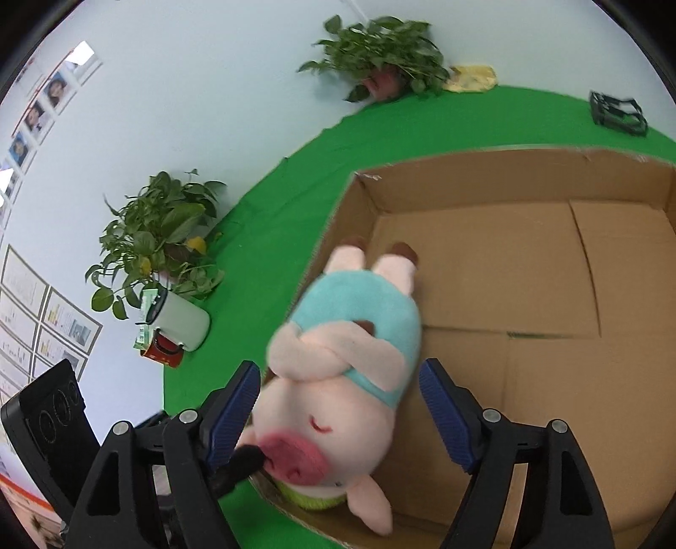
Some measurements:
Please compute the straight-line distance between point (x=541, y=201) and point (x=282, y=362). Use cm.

31.0 centimetres

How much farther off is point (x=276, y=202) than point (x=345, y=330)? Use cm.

48.1 centimetres

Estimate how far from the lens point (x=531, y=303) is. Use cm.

18.4 centimetres

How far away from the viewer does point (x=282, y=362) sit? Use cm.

14.6 centimetres

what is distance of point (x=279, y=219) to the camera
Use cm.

55.4 centimetres

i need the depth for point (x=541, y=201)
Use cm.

21.6 centimetres

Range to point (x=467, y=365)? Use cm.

18.9 centimetres

